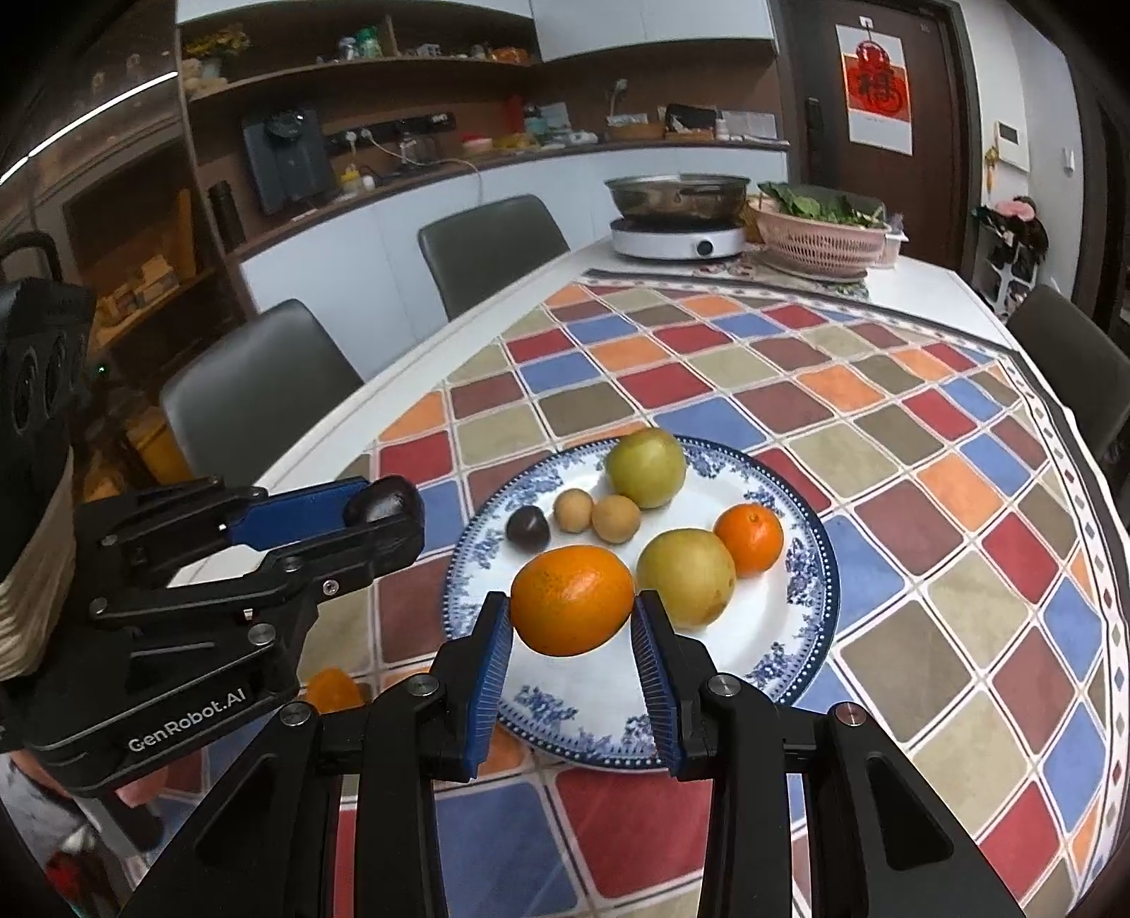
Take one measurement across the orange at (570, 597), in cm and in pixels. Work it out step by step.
Actual size ≈ 3.0 cm
Endpoints: (560, 547), (583, 653)
Size in the image = √((583 − 560)² + (653 − 547)²) = 108 px
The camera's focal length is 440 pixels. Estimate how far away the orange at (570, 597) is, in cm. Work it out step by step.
Depth = focal length × actual size ÷ size in the image = 440 × 3.0 ÷ 108 = 12.2 cm
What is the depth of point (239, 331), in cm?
62.7
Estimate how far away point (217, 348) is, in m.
0.598
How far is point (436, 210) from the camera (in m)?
1.034
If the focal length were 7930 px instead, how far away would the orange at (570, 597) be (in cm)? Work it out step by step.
Depth = focal length × actual size ÷ size in the image = 7930 × 3.0 ÷ 108 = 220.3 cm
